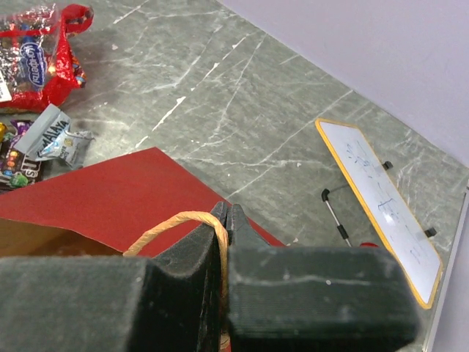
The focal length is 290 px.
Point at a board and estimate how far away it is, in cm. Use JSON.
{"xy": [401, 234], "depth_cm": 43.5}
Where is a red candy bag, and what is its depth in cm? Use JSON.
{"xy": [41, 70], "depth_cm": 47.5}
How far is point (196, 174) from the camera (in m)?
0.512
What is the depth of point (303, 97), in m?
0.626
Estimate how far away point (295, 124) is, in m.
0.597
